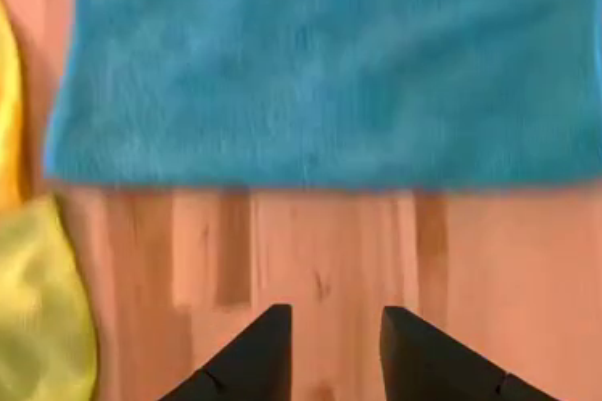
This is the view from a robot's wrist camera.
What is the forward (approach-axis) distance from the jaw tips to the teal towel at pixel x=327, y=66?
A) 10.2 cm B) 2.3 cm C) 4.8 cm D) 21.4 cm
D
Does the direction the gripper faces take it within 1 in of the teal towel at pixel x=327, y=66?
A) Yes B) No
B
